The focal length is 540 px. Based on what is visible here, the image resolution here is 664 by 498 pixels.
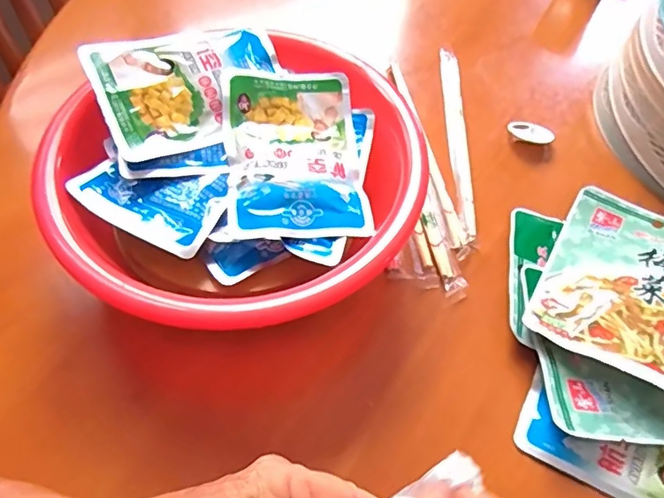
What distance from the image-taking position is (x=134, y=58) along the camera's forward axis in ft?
1.13

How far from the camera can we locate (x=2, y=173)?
39.7cm

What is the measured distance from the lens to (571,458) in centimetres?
30.6

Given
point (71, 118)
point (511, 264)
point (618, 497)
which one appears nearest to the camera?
point (618, 497)

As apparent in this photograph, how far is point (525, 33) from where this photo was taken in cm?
52.6

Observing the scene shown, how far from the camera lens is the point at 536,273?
1.184 feet

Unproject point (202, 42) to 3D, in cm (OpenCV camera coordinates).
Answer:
(-8.9, -14.1, 35.8)

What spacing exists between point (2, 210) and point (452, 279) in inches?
12.80

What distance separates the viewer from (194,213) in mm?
321

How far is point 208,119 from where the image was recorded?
345 millimetres

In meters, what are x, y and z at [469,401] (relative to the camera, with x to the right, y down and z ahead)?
(0.080, 0.088, 0.320)

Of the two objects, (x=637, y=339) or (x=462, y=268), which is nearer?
(x=637, y=339)

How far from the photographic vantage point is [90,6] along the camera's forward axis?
0.54 m

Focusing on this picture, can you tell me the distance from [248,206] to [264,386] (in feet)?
0.36

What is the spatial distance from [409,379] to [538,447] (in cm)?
7.8

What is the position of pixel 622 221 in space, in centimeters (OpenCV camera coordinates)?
(21.1, -2.0, 39.5)

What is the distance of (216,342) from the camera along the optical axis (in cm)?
33.7

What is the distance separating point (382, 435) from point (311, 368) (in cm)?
5.7

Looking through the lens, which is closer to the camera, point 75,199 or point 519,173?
point 75,199

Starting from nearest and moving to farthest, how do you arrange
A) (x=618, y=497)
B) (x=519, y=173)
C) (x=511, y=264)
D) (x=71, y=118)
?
(x=618, y=497)
(x=71, y=118)
(x=511, y=264)
(x=519, y=173)

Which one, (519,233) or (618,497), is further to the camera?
(519,233)

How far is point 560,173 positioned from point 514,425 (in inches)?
8.27

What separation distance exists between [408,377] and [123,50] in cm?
27.8
